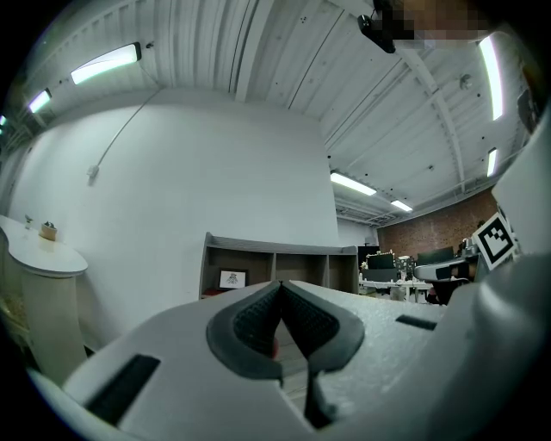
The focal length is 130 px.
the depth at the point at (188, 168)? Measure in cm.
68.9 cm.
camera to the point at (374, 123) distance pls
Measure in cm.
124.4 cm.
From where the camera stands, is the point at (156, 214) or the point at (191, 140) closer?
The point at (156, 214).
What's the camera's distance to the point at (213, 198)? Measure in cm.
69.8 cm.
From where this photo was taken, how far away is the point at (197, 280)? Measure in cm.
55.5 cm.
